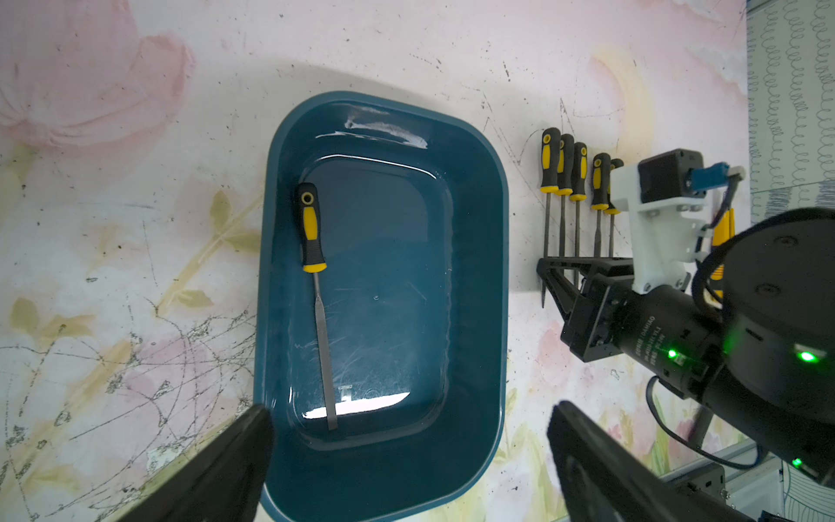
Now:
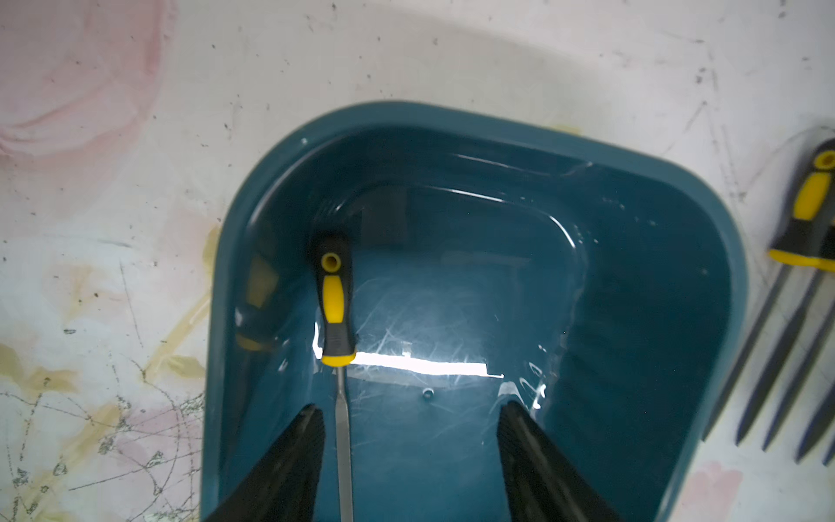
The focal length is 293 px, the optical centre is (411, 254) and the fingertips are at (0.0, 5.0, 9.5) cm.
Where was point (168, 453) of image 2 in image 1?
[174, 381]
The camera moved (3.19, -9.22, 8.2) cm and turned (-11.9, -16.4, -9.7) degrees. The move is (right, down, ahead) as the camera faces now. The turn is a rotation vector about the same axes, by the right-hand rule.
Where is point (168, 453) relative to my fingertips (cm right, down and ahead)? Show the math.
Match in image 1: (174, 381)
Lens distortion: small
With the camera's turn undone = (174, 381) rotated by (11.9, 16.4, 9.7) degrees = (287, 273)
Parallax in y = 273 - 453 = -180 px
Pixels from centre = 273 - 254 = 19 px
Depth = (focal length × move down - pixels from centre × move ahead) / parallax = (293 × (-9.22) - 19 × 8.2) / (-180) = (-2701.46 - 155.8) / (-180) = -2857.26 / (-180) = 15.9 cm
Right of the camera ≈ -13.2 cm
Down from the camera ≈ 10.2 cm
From the fingertips = (right, down, depth) - fingertips = (-13.2, 10.2, 15.9) - (0.0, 5.0, 9.5) = (-13.2, 5.2, 6.4) cm
Between the fingers? no
